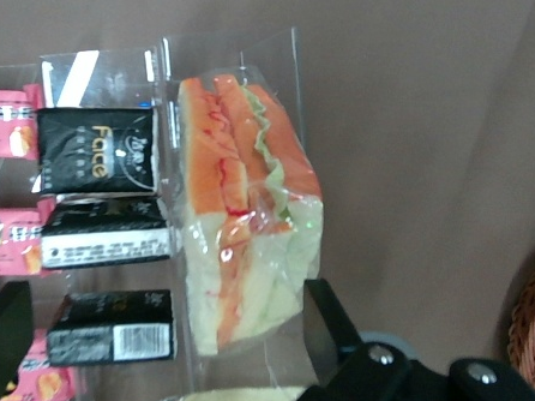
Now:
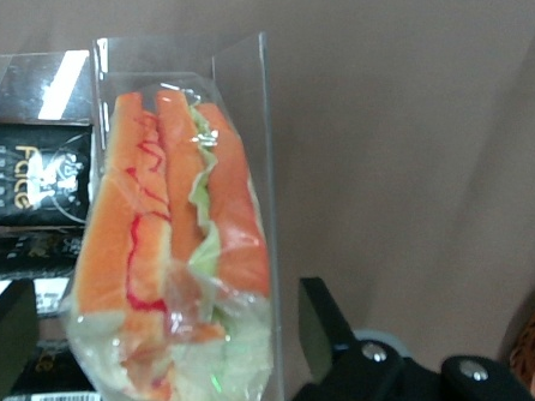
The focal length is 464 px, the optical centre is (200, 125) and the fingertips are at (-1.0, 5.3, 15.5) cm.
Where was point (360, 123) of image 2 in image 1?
[368, 115]
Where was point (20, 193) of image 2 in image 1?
[97, 165]
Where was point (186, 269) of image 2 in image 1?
[263, 186]
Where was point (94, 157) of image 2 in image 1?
[156, 134]
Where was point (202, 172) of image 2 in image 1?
[261, 130]
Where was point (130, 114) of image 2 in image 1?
[196, 93]
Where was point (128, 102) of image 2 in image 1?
[192, 85]
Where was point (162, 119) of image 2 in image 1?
[221, 96]
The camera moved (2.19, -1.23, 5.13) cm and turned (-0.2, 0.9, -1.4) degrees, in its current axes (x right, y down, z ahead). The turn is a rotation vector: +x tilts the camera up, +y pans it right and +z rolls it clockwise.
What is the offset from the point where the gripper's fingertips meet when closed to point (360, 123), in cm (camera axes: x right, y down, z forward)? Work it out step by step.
Same point in image 1: (368, 115)
Lens distortion: small
Corrected for the turn = (368, 115) rotated by (0.2, -0.9, 1.4) degrees = (360, 117)
Parallax in y = 117 - 123 = -6 px, too small to triangulate
Estimated depth ≈ 36.8 cm
Right of the camera = (x - centre x) * depth / focal length = (360 - 200) * 36.8 / 464 = 12.7 cm
Down from the camera = (y - centre y) * depth / focal length = (123 - 125) * 36.8 / 464 = -0.2 cm
Offset = (right, down, depth) - fingertips = (12.7, -0.2, 36.8) - (-1.0, 5.3, 15.5) = (13.7, -5.5, 21.3) cm
Would the fingertips close on that exact spot? no
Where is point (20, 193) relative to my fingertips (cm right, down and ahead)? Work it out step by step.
Same point in image 1: (97, 165)
Lens distortion: small
Corrected for the turn = (97, 165) rotated by (0.2, -0.9, 1.4) degrees = (88, 161)
Parallax in x = 88 - 20 = 68 px
Pixels from centre = 88 - 200 = -112 px
Depth = (focal length * move right - pixels from centre * move ahead) / parallax = (464 * 2.19 - (-112) * 5.13) / 68 = (1016.16 - (-574.56)) / 68 = 1590.72 / 68 = 23.4 cm
Right of the camera = (x - centre x) * depth / focal length = (20 - 200) * 23.4 / 464 = -9.1 cm
Down from the camera = (y - centre y) * depth / focal length = (193 - 125) * 23.4 / 464 = 3.4 cm
Offset = (right, down, depth) - fingertips = (-9.1, 3.4, 23.4) - (-1.0, 5.3, 15.5) = (-8.1, -1.9, 7.9) cm
Would the fingertips close on that exact spot? no
